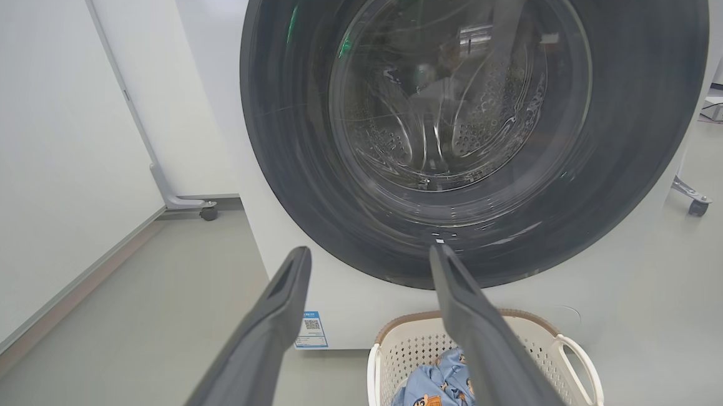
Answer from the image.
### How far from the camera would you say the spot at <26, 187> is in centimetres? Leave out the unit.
70.1

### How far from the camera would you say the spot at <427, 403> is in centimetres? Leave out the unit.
43.3

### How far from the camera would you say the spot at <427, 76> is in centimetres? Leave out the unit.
35.6

